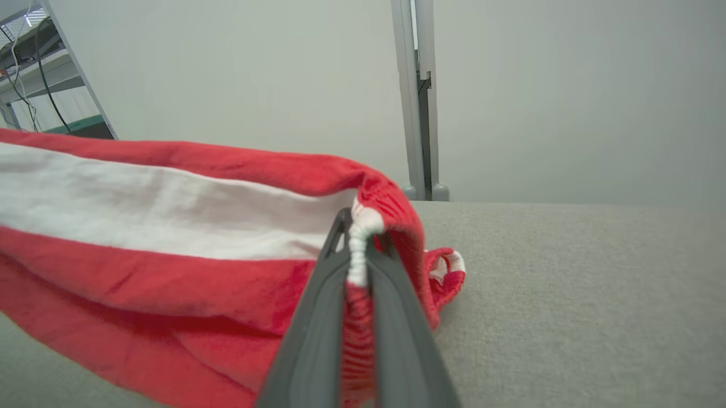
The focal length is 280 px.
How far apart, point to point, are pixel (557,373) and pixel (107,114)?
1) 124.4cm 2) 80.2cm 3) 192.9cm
1
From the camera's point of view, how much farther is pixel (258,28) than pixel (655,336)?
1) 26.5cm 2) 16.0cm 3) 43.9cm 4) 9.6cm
3
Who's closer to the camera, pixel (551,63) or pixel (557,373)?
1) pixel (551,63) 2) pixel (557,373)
2
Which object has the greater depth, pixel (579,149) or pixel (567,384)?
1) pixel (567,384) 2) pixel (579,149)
2
